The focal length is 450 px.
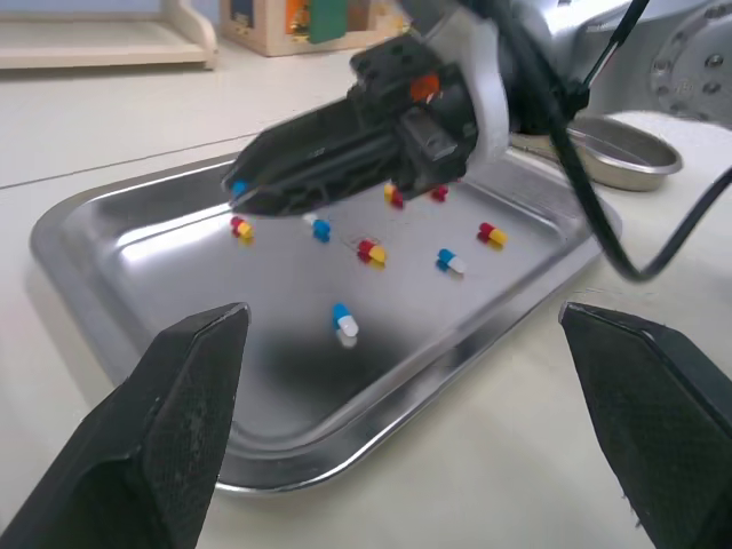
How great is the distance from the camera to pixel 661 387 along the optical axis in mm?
70

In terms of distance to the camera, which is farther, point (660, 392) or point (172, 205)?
point (172, 205)

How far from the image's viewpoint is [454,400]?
0.19 m

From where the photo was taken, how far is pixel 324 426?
0.18m

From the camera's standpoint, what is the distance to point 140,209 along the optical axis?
0.26 metres

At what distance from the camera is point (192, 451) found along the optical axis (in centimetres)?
6.9

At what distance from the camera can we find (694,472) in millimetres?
64

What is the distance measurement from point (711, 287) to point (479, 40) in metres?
0.24

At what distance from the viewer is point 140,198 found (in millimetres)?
260

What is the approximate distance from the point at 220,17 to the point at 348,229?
0.54m

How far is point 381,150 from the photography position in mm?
175

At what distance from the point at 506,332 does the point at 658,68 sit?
0.421 ft

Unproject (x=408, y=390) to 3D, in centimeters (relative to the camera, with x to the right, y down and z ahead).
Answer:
(1.5, 4.4, 16.9)

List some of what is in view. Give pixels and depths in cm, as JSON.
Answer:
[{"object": "loose capsules", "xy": [342, 324], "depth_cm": 21.8}]

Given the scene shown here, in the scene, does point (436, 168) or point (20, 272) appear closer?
point (436, 168)

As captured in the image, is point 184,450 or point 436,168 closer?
point 184,450

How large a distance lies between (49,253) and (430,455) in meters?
0.19

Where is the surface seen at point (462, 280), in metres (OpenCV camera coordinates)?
(0.054, 0.005, 0.264)
